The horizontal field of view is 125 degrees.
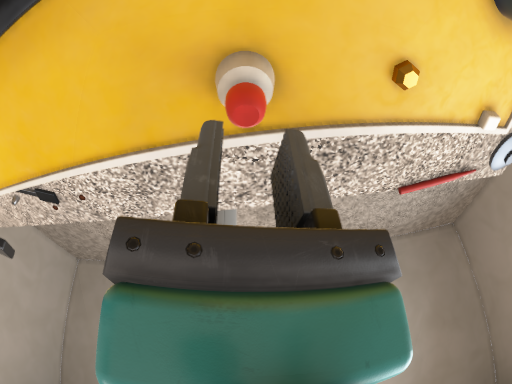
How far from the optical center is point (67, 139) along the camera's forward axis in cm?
21.9

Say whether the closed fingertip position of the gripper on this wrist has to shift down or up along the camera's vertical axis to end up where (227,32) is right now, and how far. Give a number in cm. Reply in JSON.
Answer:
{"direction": "up", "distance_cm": 10.5}

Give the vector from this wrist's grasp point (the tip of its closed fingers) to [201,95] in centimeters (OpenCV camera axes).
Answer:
(-4.7, -6.7, 7.3)

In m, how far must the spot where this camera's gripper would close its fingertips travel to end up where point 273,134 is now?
0.114

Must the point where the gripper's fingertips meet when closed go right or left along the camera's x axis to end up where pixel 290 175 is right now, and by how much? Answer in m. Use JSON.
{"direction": "right", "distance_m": 0.019}

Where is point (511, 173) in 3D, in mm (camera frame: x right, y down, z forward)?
(2431, -176, 1261)

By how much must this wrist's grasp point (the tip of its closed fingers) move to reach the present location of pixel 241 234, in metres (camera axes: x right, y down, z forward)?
(-0.001, 0.035, -0.062)

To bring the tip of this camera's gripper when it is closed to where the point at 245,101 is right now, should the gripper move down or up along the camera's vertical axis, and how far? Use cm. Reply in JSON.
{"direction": "up", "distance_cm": 3.6}

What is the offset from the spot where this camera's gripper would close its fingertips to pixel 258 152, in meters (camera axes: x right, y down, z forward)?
(0.007, -0.033, 0.198)

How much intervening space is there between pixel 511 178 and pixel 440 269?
1273 mm

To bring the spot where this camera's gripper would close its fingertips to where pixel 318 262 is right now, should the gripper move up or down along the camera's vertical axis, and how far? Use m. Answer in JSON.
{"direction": "down", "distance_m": 0.044}

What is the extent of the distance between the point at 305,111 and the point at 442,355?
108.88 inches

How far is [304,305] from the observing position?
0.056m

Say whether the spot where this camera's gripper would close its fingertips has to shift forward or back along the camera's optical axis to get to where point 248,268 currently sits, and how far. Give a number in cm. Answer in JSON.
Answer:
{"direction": "back", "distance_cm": 6.8}

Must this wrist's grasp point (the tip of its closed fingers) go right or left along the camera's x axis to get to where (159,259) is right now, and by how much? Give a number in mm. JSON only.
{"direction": "left", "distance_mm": 22}

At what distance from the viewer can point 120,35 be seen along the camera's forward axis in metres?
0.144

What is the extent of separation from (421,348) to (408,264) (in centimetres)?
93.8

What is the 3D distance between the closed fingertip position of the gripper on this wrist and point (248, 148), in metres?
0.195

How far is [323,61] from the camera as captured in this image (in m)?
0.179

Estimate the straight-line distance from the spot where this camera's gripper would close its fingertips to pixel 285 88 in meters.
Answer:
0.107
